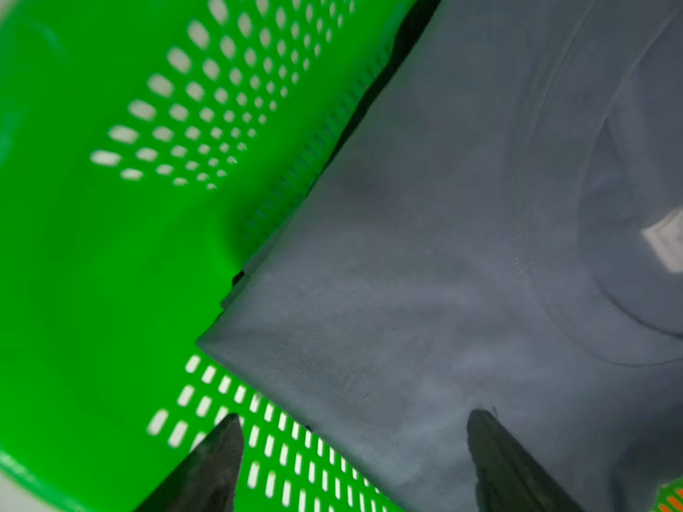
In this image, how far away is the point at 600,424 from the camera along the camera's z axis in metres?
0.16

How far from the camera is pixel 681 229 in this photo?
0.13 metres

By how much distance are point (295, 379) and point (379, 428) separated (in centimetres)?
4.6

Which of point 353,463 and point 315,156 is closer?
point 353,463

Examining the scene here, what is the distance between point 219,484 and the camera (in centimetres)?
8.0

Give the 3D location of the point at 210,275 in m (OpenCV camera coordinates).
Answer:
(-0.065, 0.009, 0.159)

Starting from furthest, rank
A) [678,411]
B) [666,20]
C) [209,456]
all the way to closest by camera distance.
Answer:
1. [678,411]
2. [666,20]
3. [209,456]

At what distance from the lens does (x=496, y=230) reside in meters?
0.13

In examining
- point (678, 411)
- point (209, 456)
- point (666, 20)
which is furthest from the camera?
point (678, 411)

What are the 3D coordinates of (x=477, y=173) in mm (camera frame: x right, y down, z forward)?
(60, -34, 129)

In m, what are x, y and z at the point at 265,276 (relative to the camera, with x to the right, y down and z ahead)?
(-0.030, 0.008, 0.125)

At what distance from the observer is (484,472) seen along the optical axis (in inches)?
3.32

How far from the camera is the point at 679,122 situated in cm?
12.3

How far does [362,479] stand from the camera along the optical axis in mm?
171

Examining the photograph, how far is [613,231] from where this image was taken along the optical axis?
0.14 m

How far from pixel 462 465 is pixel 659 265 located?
0.436 feet

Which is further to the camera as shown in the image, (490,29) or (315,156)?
(315,156)

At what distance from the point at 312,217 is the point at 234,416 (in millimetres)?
70

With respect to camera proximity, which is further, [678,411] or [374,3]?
[678,411]

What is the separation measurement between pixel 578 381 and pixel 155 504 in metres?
0.18

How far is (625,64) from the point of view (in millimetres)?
117

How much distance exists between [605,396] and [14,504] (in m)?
0.34

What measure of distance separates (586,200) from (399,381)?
115 millimetres
